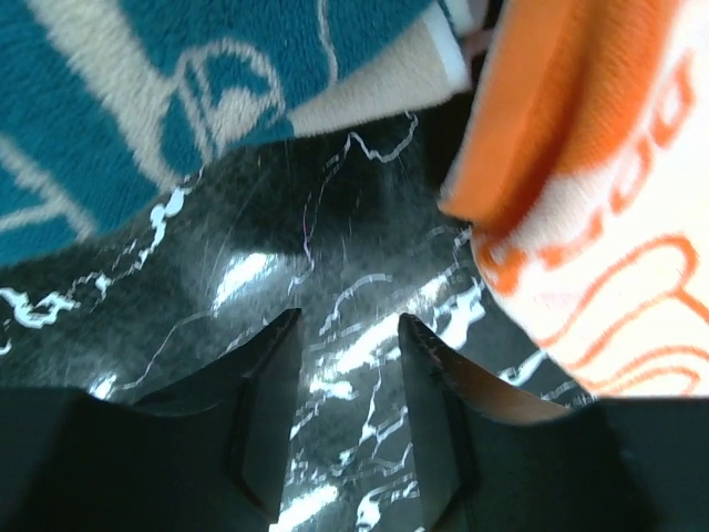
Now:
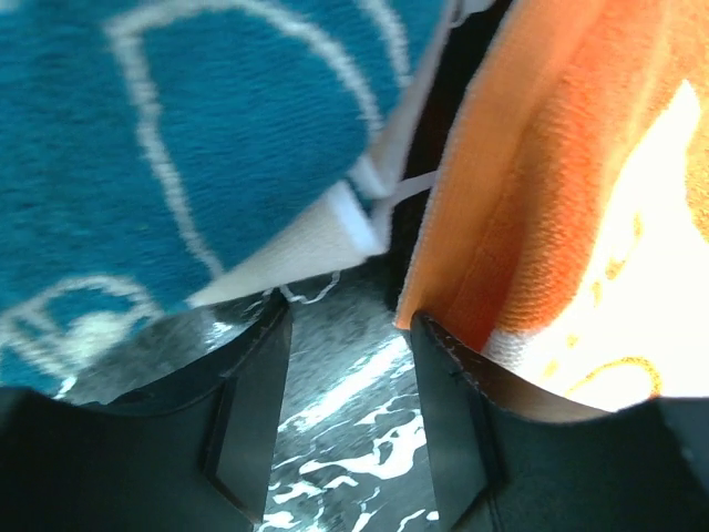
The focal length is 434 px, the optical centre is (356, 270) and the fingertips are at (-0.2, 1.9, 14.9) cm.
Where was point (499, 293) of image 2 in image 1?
[558, 133]
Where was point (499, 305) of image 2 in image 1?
[557, 147]
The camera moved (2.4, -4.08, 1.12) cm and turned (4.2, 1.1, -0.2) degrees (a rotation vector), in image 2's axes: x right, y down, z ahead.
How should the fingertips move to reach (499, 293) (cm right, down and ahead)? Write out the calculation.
Same point in image 1: (558, 133)
Lens distortion: small
Corrected for the turn = (558, 133) rotated by (-4.2, -1.1, 0.2) degrees = (544, 169)
Disparity in y = 169 - 293 = -124 px
Pixels from centre = 169 - 270 = -101 px
Depth = (focal length * move down - pixels from centre * move ahead) / disparity = (434 * (-4.08) - (-101) * 1.12) / (-124) = (-1770.72 - (-113.12)) / (-124) = -1657.6 / (-124) = 13.4 cm
Right of the camera = (x - centre x) * depth / focal length = (499 - 356) * 13.4 / 434 = 4.4 cm
Down from the camera = (y - centre y) * depth / focal length = (293 - 270) * 13.4 / 434 = 0.7 cm
Offset = (right, down, depth) - fingertips = (4.4, 0.7, 13.4) - (-0.2, 1.9, 14.9) = (4.6, -1.2, -1.5) cm
Is that point where the fingertips would close? no
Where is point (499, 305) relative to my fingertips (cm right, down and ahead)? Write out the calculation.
Same point in image 1: (557, 147)
Lens distortion: small
Corrected for the turn = (557, 147) rotated by (-4.2, -1.1, 0.2) degrees = (544, 182)
Disparity in y = 182 - 305 = -123 px
Pixels from centre = 182 - 270 = -88 px
Depth = (focal length * move down - pixels from centre * move ahead) / disparity = (434 * (-4.08) - (-88) * 1.12) / (-123) = (-1770.72 - (-98.56)) / (-123) = -1672.16 / (-123) = 13.6 cm
Right of the camera = (x - centre x) * depth / focal length = (499 - 356) * 13.6 / 434 = 4.5 cm
Down from the camera = (y - centre y) * depth / focal length = (305 - 270) * 13.6 / 434 = 1.1 cm
Offset = (right, down, depth) - fingertips = (4.5, 1.1, 13.6) - (-0.2, 1.9, 14.9) = (4.7, -0.8, -1.3) cm
Is that point where the fingertips would close? maybe
